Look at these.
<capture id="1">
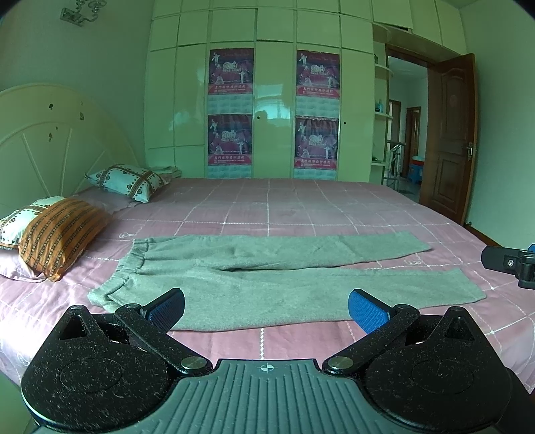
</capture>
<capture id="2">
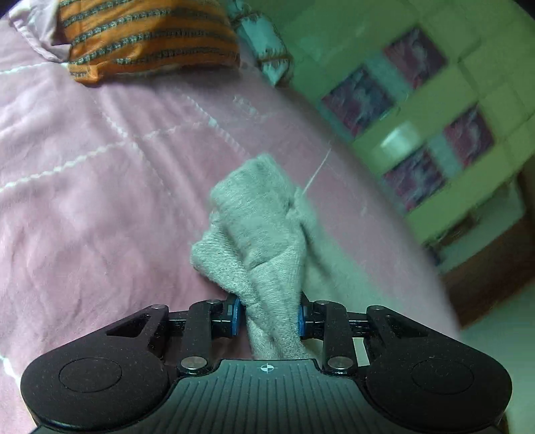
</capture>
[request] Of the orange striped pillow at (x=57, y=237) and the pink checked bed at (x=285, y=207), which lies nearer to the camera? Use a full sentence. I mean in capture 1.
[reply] Comparing how far the orange striped pillow at (x=57, y=237) and the pink checked bed at (x=285, y=207) are from the camera, the nearer is the orange striped pillow.
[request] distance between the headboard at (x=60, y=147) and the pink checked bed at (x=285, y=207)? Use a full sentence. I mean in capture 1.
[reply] The pink checked bed at (x=285, y=207) lies at a distance from the headboard at (x=60, y=147) of about 121.3 cm.
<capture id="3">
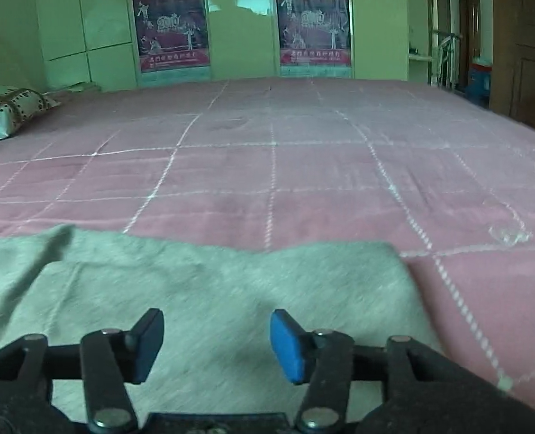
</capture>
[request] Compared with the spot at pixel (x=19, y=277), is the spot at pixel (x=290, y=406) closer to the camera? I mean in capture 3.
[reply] yes
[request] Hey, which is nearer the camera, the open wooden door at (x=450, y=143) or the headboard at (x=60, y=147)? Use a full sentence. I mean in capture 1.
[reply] Measured from the camera, the closer of the open wooden door at (x=450, y=143) and the headboard at (x=60, y=147) is the headboard.
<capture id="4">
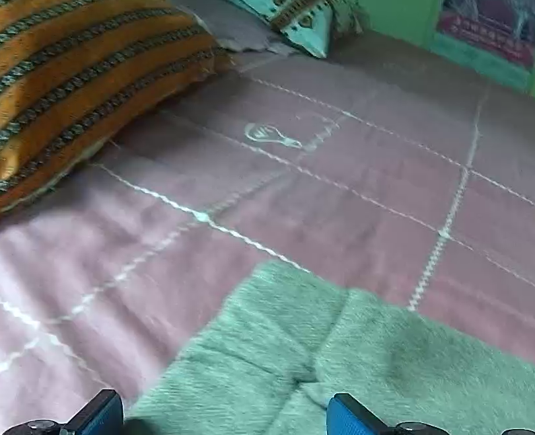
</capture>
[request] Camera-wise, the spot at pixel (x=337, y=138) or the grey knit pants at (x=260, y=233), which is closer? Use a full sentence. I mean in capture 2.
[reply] Out of the spot at pixel (x=337, y=138) and the grey knit pants at (x=260, y=233), closest to the camera is the grey knit pants at (x=260, y=233).
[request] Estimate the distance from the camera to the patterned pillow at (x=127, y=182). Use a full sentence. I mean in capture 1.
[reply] The patterned pillow at (x=127, y=182) is at a depth of 107.7 cm.
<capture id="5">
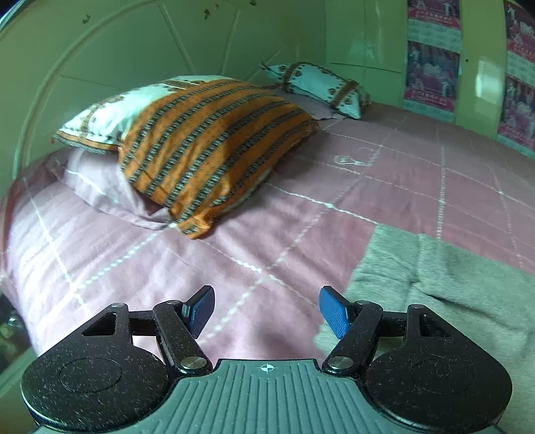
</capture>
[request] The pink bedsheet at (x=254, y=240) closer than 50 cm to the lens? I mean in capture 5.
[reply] yes
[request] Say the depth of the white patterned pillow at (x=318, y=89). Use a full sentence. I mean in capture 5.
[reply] The camera is separated from the white patterned pillow at (x=318, y=89) by 72.0 cm.
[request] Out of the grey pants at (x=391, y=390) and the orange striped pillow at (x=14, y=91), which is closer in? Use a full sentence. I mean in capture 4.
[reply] Of the grey pants at (x=391, y=390) and the orange striped pillow at (x=14, y=91), nearest the camera position is the grey pants.
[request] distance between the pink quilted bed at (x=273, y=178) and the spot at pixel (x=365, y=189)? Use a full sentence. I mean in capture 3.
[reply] A straight line from the pink quilted bed at (x=273, y=178) to the spot at pixel (x=365, y=189) would be 11.7 cm long.
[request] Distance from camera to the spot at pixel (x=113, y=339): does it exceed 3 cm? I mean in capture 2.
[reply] yes
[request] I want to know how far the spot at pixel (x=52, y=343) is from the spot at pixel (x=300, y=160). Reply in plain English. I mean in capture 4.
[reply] Straight-line distance, the spot at pixel (x=52, y=343) to the spot at pixel (x=300, y=160): 29.5 cm.
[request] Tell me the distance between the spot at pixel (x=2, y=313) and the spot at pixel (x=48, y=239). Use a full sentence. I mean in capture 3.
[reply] The vector from the spot at pixel (x=2, y=313) to the spot at pixel (x=48, y=239) has a length of 10.6 cm.
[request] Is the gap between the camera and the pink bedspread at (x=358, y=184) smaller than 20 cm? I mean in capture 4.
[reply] no
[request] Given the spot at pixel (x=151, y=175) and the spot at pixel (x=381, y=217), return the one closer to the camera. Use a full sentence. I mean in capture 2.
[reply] Between the spot at pixel (x=381, y=217) and the spot at pixel (x=151, y=175), the nearer to the camera turns out to be the spot at pixel (x=151, y=175).
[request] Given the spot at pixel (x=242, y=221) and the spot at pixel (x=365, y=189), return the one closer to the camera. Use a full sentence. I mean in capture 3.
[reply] Of the spot at pixel (x=242, y=221) and the spot at pixel (x=365, y=189), the one in front from the camera's view is the spot at pixel (x=242, y=221).
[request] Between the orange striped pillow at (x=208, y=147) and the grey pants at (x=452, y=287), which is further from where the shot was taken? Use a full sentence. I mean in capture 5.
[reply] Of the grey pants at (x=452, y=287) and the orange striped pillow at (x=208, y=147), the camera is farther from the orange striped pillow.
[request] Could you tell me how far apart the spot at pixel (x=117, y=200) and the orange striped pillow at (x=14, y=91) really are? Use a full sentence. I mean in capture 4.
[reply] As the crow flies, the spot at pixel (x=117, y=200) to the orange striped pillow at (x=14, y=91) is 10.5 cm.
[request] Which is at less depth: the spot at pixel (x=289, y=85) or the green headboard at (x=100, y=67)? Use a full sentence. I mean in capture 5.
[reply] Between the spot at pixel (x=289, y=85) and the green headboard at (x=100, y=67), the one closer to the camera is the green headboard at (x=100, y=67).
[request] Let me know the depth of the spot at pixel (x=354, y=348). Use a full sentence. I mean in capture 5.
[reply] The distance from the camera to the spot at pixel (x=354, y=348) is 6.9 cm.
